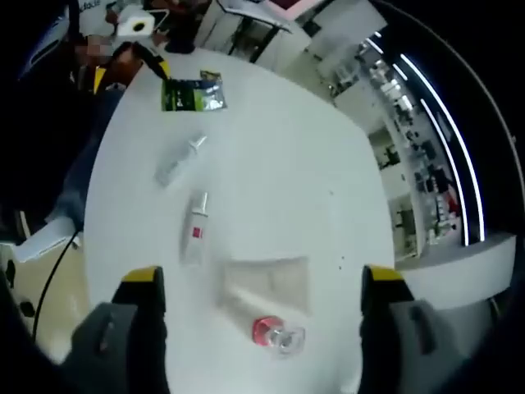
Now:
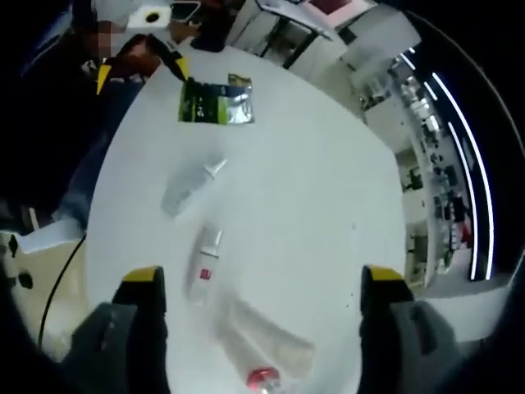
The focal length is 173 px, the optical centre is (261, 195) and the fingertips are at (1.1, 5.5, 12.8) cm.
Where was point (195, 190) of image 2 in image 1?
[182, 160]
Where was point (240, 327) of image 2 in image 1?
[237, 285]
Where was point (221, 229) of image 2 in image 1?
[207, 192]
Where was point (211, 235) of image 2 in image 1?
[198, 199]
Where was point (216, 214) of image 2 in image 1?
[202, 182]
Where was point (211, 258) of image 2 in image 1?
[201, 216]
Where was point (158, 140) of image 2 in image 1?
[146, 127]
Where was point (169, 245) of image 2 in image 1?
[162, 213]
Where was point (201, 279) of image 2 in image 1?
[194, 238]
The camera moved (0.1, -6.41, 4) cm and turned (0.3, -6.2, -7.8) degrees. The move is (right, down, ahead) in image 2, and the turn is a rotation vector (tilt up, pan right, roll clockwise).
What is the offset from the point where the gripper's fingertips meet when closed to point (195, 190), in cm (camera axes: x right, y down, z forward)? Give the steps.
In image 1: (182, 160)
Lens distortion: too large to triangulate
Depth by eye ~ 23.4 cm
Right of the camera ~ -9.4 cm
Down from the camera ~ -0.7 cm
From the fingertips = (right, down, depth) - fingertips = (-9.4, -0.7, 23.4) - (1.1, 5.5, 12.8) = (-10.5, -6.2, 10.6) cm
Between the fingers? no
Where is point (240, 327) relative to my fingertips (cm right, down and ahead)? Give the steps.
In image 1: (237, 285)
Lens distortion: too large to triangulate
Depth by eye ~ 21.2 cm
Right of the camera ~ -3.3 cm
Down from the camera ~ 20.8 cm
From the fingertips = (right, down, depth) - fingertips = (-3.3, 20.8, 21.2) - (1.1, 5.5, 12.8) = (-4.4, 15.3, 8.4) cm
Between the fingers? no
